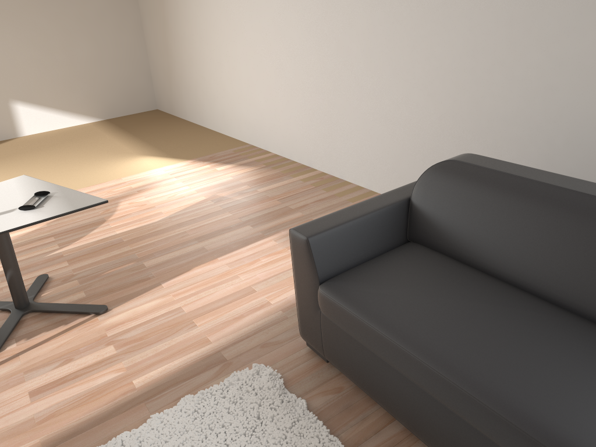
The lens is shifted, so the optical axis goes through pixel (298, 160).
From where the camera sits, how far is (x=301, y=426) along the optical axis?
2023mm

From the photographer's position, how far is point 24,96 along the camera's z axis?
7.47 meters

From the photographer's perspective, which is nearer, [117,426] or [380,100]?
[117,426]

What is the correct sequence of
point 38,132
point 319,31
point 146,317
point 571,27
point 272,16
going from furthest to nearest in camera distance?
1. point 38,132
2. point 272,16
3. point 319,31
4. point 146,317
5. point 571,27

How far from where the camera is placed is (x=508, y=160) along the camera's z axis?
3173 millimetres

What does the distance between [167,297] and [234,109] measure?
343cm

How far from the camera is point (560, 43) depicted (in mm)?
2727

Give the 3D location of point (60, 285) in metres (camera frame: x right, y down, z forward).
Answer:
(-1.54, 0.81, 3.31)

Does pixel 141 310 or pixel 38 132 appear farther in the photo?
pixel 38 132

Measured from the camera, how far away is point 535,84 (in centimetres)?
290

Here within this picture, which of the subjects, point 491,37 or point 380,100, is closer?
point 491,37

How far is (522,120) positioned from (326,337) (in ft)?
5.72

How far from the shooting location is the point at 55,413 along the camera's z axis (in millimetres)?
2254

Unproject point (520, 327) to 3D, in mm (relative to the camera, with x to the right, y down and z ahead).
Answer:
(779, 587, 1797)

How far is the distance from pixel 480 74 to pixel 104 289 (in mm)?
2709

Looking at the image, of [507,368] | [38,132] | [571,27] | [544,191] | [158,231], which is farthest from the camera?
[38,132]

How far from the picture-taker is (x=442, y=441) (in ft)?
5.80

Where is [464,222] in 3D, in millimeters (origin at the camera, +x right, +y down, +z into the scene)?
(731, 274, 2247)

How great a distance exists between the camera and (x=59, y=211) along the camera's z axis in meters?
2.65

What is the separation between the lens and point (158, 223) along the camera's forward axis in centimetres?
412

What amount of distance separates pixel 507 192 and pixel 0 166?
5.98 m

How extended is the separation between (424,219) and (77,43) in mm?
6893

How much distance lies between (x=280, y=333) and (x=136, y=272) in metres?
1.23
